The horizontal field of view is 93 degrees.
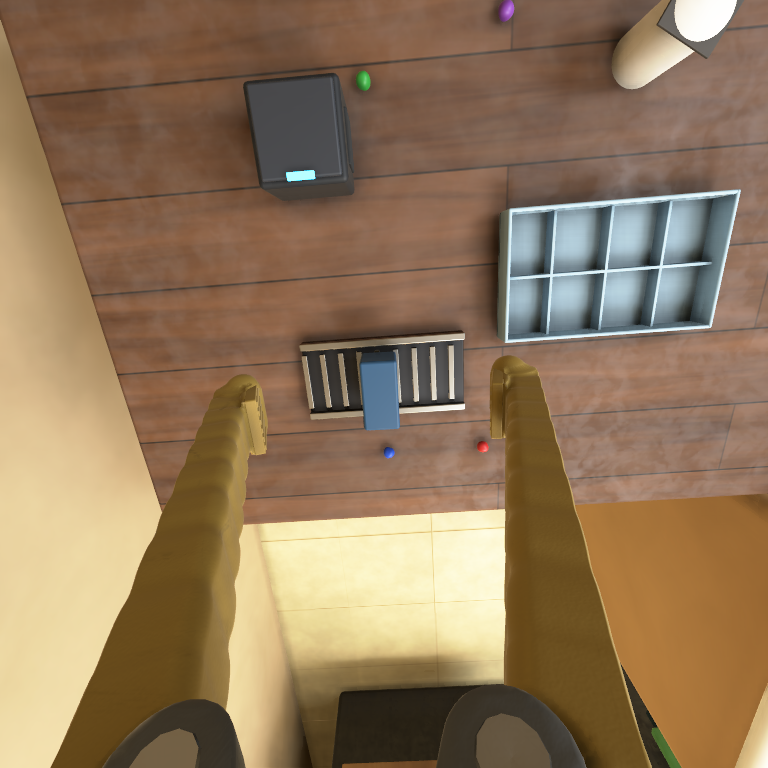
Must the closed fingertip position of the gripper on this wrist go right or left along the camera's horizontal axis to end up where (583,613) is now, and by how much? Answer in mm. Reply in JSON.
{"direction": "right", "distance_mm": 42}

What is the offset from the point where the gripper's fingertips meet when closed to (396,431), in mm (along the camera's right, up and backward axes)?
(25, -71, -359)

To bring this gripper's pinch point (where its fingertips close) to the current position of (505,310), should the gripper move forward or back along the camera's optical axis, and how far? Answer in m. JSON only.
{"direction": "forward", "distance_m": 0.255}

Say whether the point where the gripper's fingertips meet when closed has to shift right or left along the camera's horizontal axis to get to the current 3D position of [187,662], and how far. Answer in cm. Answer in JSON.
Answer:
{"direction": "left", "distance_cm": 3.1}

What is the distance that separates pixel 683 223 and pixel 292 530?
1.725 metres

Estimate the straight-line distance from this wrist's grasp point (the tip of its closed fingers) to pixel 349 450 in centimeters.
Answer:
38.9

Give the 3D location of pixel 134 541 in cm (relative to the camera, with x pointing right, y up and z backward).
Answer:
(-63.1, -39.9, -91.8)

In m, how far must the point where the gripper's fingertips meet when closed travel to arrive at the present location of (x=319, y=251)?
0.342

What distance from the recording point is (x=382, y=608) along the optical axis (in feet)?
6.085

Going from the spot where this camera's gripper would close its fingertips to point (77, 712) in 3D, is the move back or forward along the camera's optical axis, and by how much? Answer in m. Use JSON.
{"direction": "back", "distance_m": 0.176}

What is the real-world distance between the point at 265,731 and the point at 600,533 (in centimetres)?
168.6

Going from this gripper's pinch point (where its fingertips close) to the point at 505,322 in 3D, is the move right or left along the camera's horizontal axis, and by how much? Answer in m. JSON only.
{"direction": "right", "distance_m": 0.170}

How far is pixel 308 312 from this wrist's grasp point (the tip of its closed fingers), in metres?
0.335

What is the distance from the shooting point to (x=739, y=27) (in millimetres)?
423

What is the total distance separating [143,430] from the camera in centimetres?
59.4

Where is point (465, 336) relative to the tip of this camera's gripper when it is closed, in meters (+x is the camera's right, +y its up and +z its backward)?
(0.126, 0.078, -0.308)

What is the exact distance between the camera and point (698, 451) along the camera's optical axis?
60.2 centimetres

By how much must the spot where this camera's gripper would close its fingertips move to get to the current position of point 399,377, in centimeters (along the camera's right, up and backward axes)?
(2.8, 1.7, -31.0)

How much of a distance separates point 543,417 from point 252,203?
1.592 ft

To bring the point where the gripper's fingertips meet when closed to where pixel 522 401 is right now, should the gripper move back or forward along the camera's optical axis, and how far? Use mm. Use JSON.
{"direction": "back", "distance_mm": 65}
